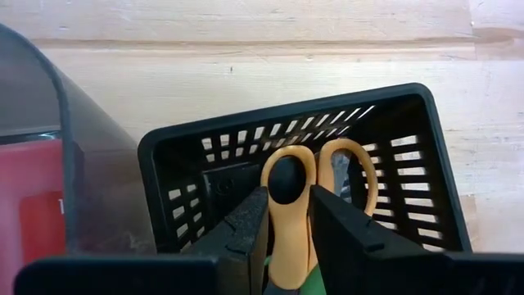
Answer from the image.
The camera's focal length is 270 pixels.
With respect to the scissors located at (293, 262), is the black slatted basket located at (202, 156) on the right or the left as seen in the photo?
Answer: left
in the picture, is the scissors located at (293, 262) down or up relative to the black slatted basket located at (202, 156)?
Answer: down
